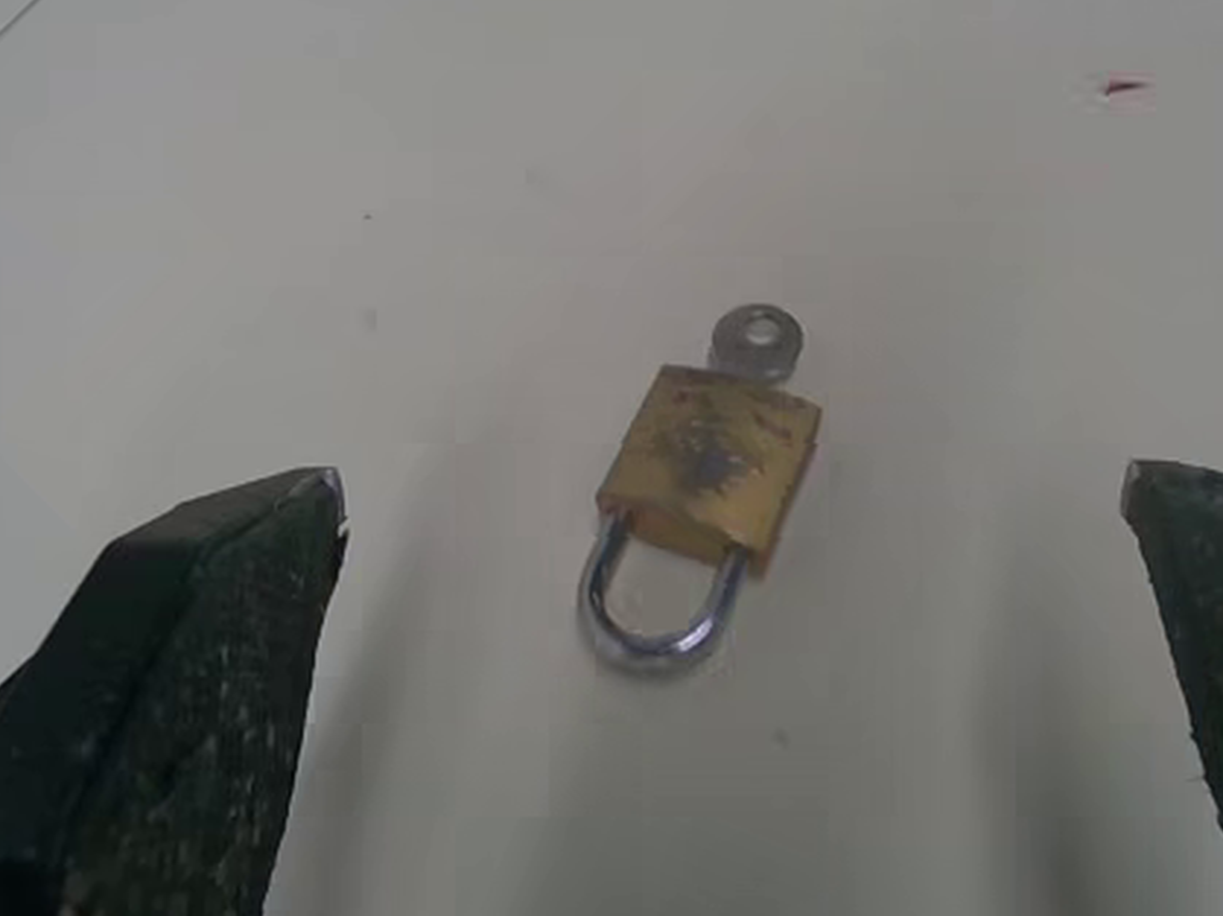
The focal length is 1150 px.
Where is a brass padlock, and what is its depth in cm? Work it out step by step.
Pixel: (704, 482)
Opposite edges: (616, 456), (782, 519)
Span in pixels = √((782 − 616)² + (519 − 456)²) = 178 px
Physical span ≈ 2.4 cm
Distance = focal length × physical span / span in pixels = 1150 × 2.4 / 178 = 15.5 cm
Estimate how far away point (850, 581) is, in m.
0.149
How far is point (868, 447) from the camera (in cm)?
16.0
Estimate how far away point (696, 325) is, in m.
0.178
